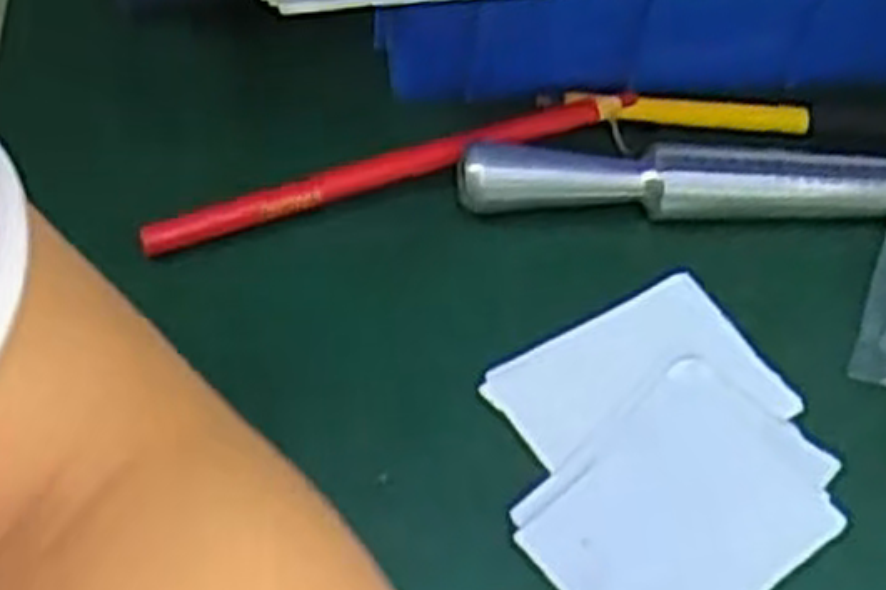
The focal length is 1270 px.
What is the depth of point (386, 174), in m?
0.399
